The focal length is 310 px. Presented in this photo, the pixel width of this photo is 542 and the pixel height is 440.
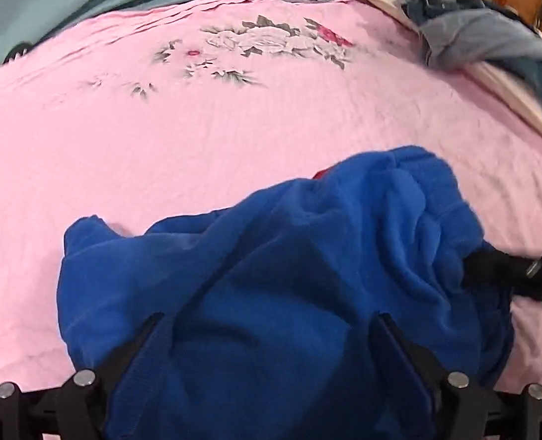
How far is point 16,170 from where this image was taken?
22.1 centimetres

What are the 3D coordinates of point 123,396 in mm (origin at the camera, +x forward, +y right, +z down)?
(65, -39, 46)

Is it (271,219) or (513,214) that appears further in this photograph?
(513,214)

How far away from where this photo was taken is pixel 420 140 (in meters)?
0.285

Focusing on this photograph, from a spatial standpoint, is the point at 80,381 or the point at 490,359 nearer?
the point at 80,381

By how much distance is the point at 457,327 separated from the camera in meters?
0.112

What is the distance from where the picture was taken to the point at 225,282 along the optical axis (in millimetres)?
117

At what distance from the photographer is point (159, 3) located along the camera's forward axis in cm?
41.7

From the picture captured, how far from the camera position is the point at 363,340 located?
107 mm

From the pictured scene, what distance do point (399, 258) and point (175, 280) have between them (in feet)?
0.305

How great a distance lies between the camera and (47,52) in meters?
0.331

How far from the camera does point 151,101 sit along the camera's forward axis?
284 millimetres

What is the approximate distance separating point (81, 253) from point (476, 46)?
0.668 metres

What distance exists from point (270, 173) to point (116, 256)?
138 millimetres

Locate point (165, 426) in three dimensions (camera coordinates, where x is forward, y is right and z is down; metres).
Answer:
(0.087, -0.038, 0.073)

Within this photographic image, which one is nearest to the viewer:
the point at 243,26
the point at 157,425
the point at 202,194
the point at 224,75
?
the point at 157,425

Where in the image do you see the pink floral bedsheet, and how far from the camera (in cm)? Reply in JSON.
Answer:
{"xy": [171, 120], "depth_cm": 26.6}

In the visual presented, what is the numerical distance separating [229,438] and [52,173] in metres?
0.254
